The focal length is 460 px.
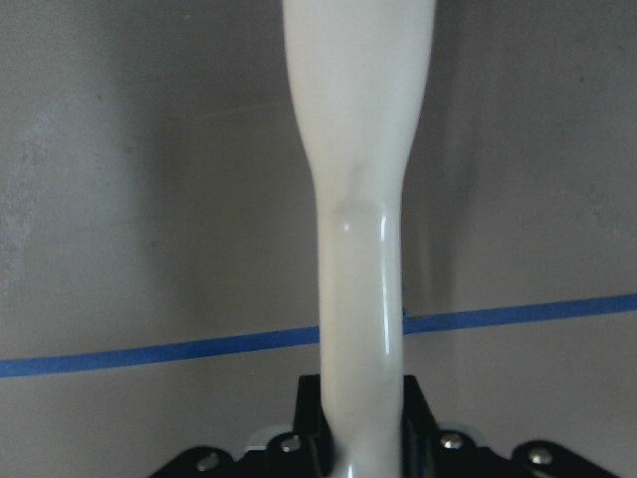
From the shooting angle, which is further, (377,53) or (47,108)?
(47,108)

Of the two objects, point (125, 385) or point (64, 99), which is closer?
point (64, 99)

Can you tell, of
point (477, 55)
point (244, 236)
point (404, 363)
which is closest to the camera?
point (477, 55)

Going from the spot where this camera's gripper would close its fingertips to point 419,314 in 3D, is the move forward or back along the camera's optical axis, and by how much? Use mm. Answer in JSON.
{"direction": "forward", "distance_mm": 72}

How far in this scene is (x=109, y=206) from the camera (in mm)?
211

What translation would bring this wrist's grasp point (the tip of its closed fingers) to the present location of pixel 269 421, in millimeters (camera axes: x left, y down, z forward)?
(41, 42, 93)

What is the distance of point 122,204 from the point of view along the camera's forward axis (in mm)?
211

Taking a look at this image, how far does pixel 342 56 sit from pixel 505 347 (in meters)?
0.19

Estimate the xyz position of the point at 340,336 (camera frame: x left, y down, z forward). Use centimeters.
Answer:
(-0.5, 2.5, 11.9)

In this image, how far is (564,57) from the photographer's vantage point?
19.2cm

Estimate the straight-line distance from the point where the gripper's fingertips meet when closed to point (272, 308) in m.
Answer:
0.08

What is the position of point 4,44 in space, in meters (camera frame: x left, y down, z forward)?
(0.129, -0.080, 0.187)

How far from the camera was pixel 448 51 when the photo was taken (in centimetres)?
19.0

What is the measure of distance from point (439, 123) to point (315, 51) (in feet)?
0.34

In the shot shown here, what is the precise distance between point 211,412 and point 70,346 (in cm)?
8.1

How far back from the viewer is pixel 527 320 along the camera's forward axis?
0.769 ft

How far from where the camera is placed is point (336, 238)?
11.7 cm

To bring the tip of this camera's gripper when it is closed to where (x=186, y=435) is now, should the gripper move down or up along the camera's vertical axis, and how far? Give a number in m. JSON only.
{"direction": "down", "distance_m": 0.050}

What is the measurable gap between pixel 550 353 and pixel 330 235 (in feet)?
0.59

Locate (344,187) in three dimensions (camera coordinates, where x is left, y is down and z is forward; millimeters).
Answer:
(-6, -13, 114)

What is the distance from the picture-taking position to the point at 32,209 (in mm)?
211

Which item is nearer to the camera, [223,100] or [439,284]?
[223,100]

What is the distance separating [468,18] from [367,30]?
102 millimetres

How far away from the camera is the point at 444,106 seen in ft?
0.65

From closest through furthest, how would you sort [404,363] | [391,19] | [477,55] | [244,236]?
1. [391,19]
2. [477,55]
3. [244,236]
4. [404,363]

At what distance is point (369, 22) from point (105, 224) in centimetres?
16.1

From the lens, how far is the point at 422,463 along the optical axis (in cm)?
11.9
